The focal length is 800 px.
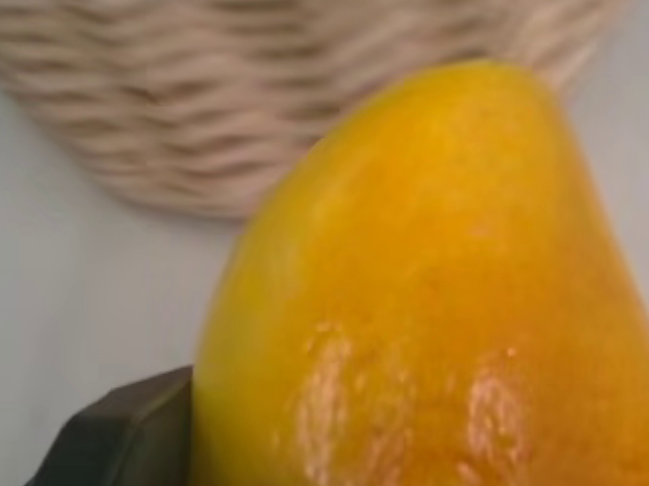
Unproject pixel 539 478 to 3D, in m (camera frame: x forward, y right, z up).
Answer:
(0.066, 0.019, -0.021)

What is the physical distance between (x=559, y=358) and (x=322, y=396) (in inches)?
0.87

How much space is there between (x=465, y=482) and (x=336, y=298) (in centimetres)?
2.1

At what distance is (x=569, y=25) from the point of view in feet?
0.62

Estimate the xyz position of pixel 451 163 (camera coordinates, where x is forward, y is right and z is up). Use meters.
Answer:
(0.080, 0.013, 0.008)

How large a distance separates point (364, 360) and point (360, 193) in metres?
0.02

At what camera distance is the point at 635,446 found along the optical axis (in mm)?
70

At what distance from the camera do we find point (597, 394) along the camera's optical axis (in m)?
0.07

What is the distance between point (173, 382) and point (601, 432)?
0.142 ft

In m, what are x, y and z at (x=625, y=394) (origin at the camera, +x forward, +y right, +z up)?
(0.072, 0.029, -0.014)

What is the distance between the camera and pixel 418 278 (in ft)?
0.24

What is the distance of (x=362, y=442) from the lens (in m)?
0.07

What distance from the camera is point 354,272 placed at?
0.07m

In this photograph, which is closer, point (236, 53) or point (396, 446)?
point (396, 446)

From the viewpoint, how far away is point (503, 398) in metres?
0.07

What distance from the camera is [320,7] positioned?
0.15 meters

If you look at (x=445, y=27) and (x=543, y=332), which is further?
(x=445, y=27)

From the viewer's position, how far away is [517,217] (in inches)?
3.06

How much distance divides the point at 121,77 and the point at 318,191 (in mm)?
101

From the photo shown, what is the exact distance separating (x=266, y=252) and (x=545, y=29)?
12.6 centimetres

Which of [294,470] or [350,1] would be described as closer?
[294,470]
